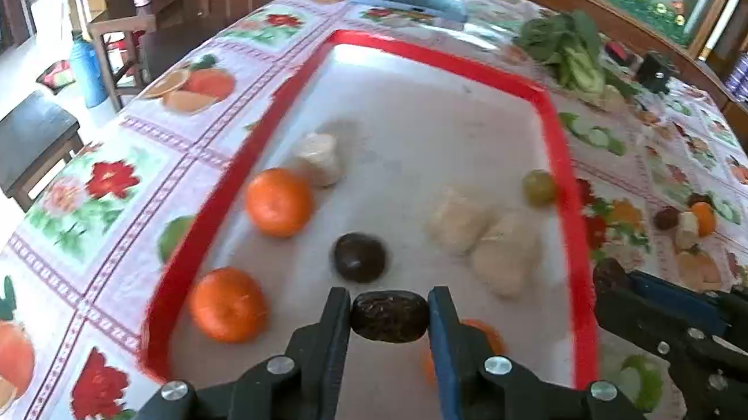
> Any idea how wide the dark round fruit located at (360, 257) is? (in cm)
It measures about 3 centimetres.
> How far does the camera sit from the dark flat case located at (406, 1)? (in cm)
It's about 41 centimetres away.
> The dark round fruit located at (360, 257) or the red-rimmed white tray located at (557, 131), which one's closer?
That would be the dark round fruit.
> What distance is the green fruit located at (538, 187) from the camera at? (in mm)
About 225 millimetres.
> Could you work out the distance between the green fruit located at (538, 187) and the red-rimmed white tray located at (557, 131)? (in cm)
They're about 6 centimetres apart.
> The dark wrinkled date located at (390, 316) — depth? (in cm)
Somewhere near 11 centimetres.
